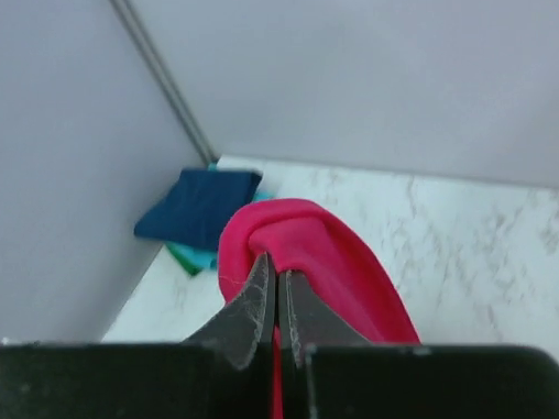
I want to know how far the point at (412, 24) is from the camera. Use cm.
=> roughly 63.7 centimeters
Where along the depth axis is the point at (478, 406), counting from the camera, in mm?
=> roughly 31 millimeters
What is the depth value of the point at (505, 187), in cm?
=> roughly 79.2 centimeters
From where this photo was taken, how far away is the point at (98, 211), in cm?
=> roughly 85.6 centimeters
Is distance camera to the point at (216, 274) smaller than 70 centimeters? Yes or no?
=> no
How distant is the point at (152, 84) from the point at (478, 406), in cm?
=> roughly 98.6 centimeters
